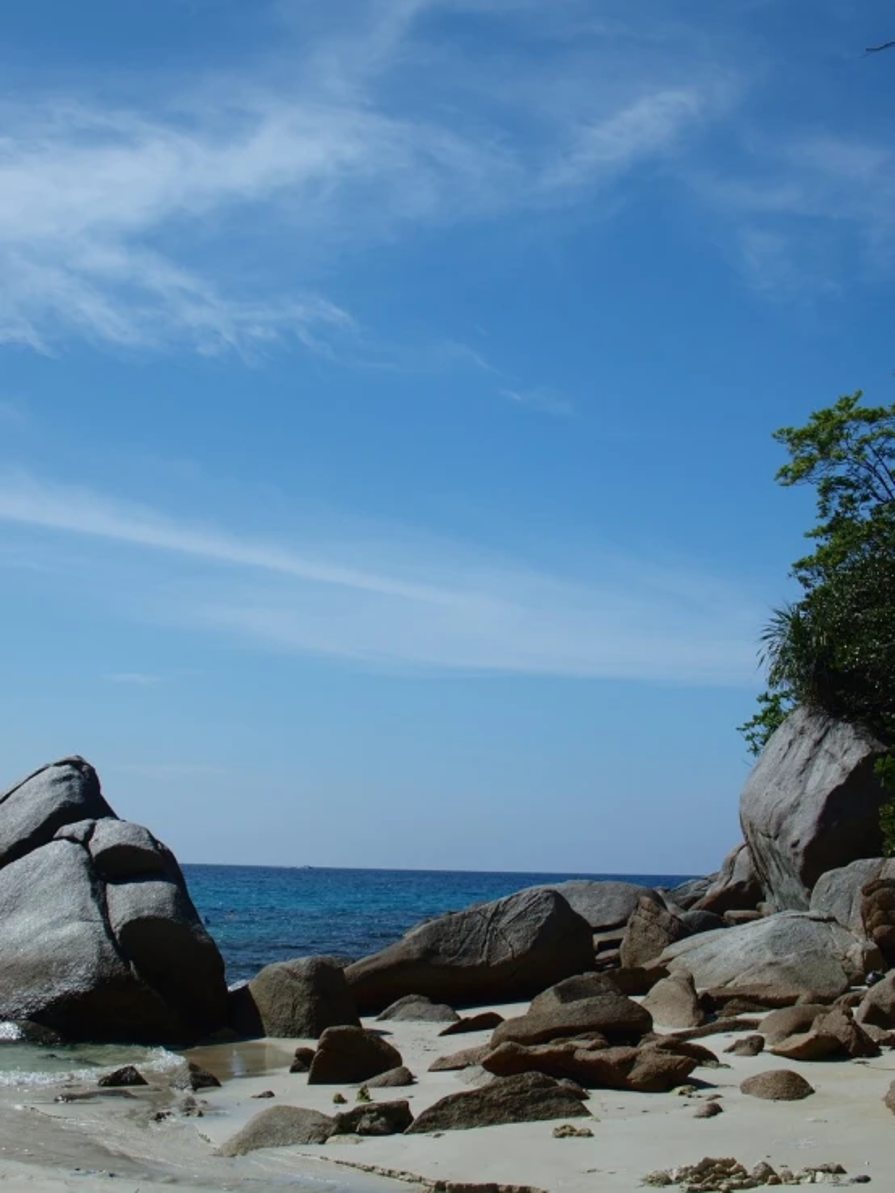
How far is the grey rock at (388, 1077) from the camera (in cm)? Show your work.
Edges: (364, 1083), (415, 1079)
Actual size ~ 38.9 cm
Size in pixels = sqrt((415 - 364)**2 + (1083 - 1079)**2) = 51 px
Focal length ~ 1210 px
Depth = focal length * actual size / size in pixels = 1210 * 38.9 / 51 = 922.9 cm
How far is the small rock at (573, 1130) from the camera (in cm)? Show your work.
Edges: (552, 1131), (592, 1131)
Actual size ~ 23.2 cm
Size in pixels = 592 - 552 = 40 px
Depth = focal length * actual size / size in pixels = 1210 * 23.2 / 40 = 701.8 cm
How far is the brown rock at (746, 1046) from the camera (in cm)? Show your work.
Edges: (723, 1049), (763, 1049)
Actual size ~ 29.8 cm
Size in pixels = 763 - 723 = 40 px
Depth = focal length * actual size / size in pixels = 1210 * 29.8 / 40 = 901.5 cm
